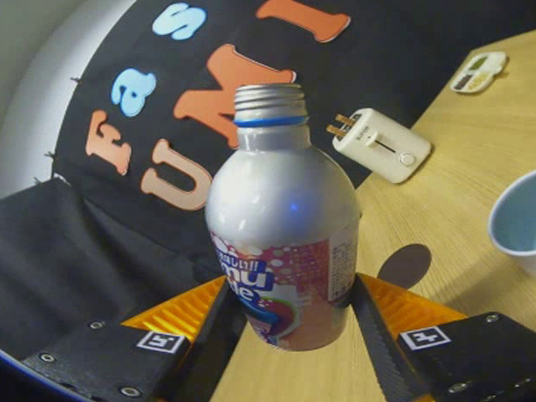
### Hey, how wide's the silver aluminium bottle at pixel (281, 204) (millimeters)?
62 mm

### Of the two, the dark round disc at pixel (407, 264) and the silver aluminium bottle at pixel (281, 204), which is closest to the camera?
the silver aluminium bottle

